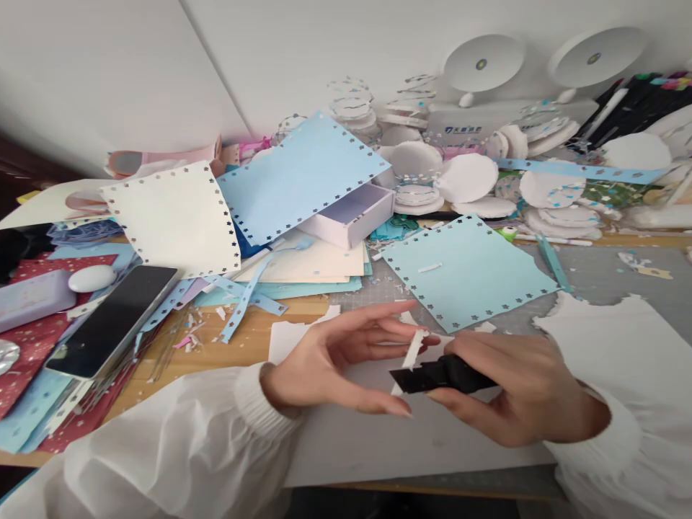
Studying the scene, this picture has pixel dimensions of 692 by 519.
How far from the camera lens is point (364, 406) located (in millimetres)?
139

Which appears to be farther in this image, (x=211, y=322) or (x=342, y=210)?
(x=342, y=210)

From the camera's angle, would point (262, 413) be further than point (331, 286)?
No

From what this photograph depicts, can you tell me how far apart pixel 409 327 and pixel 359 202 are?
23.1 centimetres

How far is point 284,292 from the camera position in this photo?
0.291m

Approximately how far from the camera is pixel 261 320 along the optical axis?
27.8 cm

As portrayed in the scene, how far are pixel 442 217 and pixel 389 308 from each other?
229mm

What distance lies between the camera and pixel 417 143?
302 mm

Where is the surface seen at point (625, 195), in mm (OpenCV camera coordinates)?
(389, -118, 304)

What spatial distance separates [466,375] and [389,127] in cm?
42.9

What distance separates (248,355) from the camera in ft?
0.825

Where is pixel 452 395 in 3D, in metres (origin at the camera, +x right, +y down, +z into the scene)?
(0.063, 0.107, 0.134)

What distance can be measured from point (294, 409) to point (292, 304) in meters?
0.131

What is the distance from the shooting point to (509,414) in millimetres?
139

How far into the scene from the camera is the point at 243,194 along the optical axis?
1.036ft

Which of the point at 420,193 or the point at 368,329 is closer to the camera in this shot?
the point at 368,329

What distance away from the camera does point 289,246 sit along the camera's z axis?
1.050ft

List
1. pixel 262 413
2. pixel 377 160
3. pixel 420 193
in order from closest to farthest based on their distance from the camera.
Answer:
pixel 262 413, pixel 377 160, pixel 420 193

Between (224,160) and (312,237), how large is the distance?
0.257 meters

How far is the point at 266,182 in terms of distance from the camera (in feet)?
1.006

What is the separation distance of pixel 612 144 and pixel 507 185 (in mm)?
124

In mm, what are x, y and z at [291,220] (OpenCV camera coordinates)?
(-67, -64, 282)

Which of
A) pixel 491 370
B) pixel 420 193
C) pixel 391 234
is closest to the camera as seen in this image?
pixel 491 370
